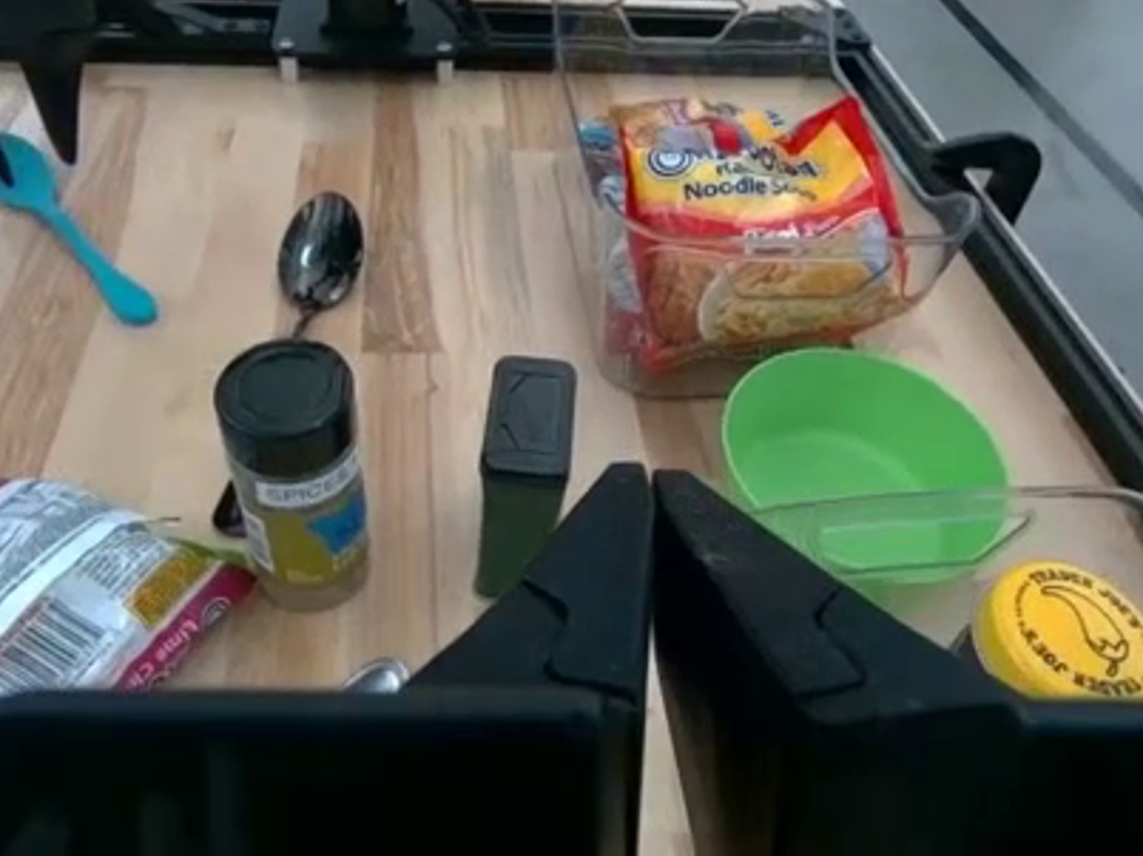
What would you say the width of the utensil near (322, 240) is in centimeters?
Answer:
4.0 cm
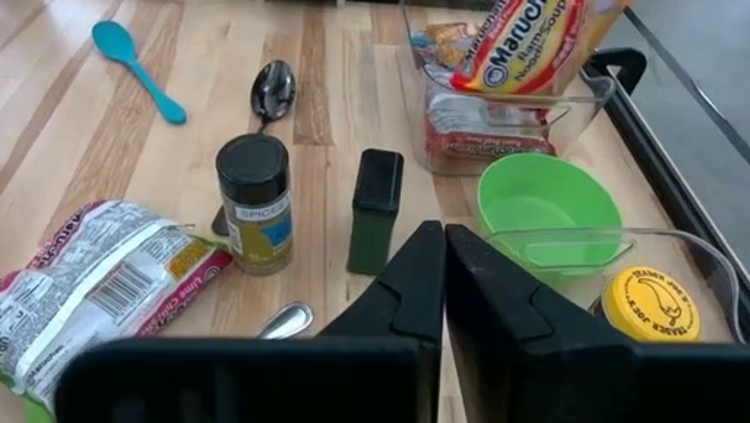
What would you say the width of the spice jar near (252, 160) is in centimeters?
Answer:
4.1 cm
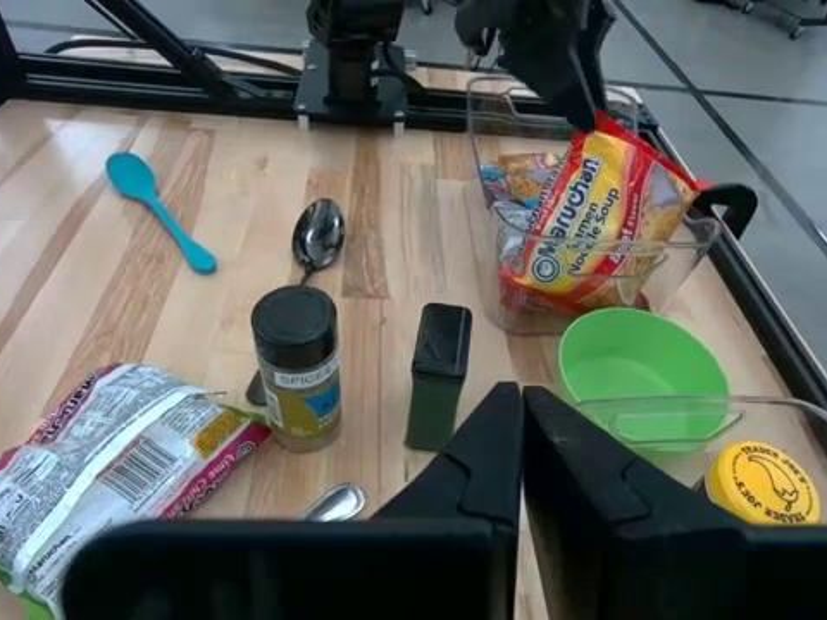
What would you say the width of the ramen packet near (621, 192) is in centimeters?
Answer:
9.7 cm
